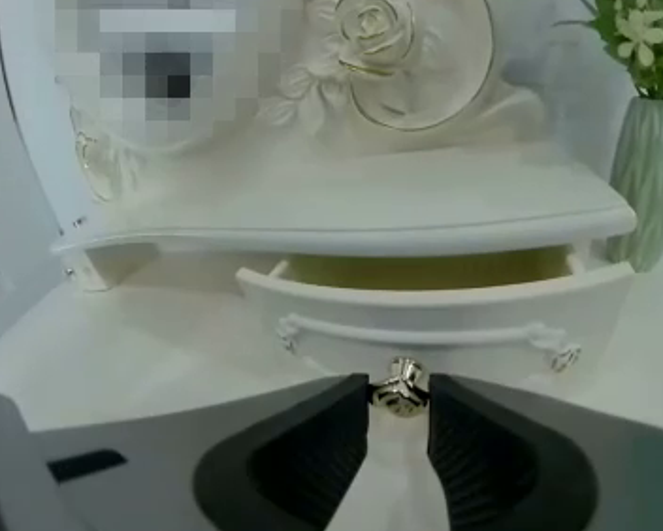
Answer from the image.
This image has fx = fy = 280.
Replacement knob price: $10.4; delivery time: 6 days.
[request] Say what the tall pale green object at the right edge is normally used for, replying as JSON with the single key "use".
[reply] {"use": "holding flowers"}
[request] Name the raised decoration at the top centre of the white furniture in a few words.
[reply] Carved rose with leaves
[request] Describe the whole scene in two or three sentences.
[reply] A black two-fingered gripper is in front of a white, ornate dressing table, with a shiny gold-coloured knob visible between its fingers. A curved drawer beneath a raised ledge is partly open. A vase with greenery and pale flowers stands on the right, and part of the upper left is pixelated.
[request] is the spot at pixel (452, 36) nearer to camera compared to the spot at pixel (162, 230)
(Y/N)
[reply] Y
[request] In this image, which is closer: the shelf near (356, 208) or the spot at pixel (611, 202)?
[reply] The spot at pixel (611, 202)
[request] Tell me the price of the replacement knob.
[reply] The replacement knob costs $10.4.
